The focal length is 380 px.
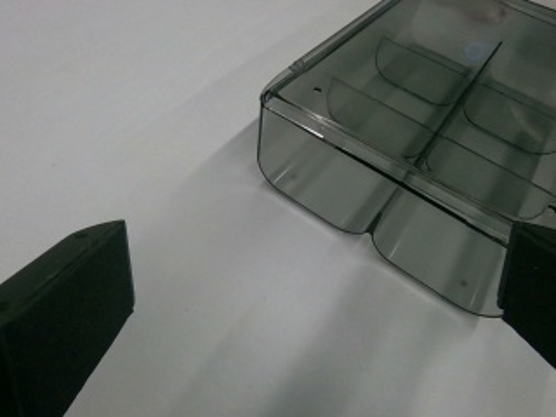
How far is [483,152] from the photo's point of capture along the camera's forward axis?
0.213 meters

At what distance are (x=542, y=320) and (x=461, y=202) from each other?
5.6 cm

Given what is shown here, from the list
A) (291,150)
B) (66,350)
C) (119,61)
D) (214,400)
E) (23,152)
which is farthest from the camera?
(119,61)

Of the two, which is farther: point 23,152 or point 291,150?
point 23,152

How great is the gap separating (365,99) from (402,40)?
63mm

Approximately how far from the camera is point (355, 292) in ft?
0.515

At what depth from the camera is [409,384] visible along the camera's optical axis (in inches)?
5.41

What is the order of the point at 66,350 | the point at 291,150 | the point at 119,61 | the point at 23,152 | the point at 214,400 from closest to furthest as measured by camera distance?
1. the point at 66,350
2. the point at 214,400
3. the point at 291,150
4. the point at 23,152
5. the point at 119,61

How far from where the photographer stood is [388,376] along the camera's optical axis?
139mm

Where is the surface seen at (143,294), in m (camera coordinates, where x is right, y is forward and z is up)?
(-0.052, 0.146, -0.033)

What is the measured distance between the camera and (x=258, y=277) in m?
0.156

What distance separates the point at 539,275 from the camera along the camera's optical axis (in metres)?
0.077

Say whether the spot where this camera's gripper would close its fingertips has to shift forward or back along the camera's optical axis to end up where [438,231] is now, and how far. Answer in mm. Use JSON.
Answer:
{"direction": "forward", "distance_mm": 21}

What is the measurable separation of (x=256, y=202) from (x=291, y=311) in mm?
55

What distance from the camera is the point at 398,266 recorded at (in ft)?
0.535

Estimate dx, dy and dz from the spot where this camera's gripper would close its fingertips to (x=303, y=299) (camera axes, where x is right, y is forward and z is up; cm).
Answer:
(-0.1, 4.0, -3.0)

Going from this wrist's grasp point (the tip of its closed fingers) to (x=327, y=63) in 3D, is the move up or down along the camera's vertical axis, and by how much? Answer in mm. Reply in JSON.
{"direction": "up", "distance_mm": 76}

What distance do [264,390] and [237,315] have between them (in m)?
0.029

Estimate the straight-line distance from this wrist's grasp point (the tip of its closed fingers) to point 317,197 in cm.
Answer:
5.3

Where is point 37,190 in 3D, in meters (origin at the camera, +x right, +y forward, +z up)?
(-0.108, 0.168, 0.008)

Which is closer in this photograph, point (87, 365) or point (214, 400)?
point (87, 365)

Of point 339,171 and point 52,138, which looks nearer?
point 339,171

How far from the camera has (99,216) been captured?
6.46 inches

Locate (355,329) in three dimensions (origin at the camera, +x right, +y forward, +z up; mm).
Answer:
(31, 148, -48)

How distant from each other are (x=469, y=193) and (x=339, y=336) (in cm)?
10.6

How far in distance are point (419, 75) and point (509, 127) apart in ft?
0.213

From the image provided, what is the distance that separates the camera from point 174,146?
0.193m
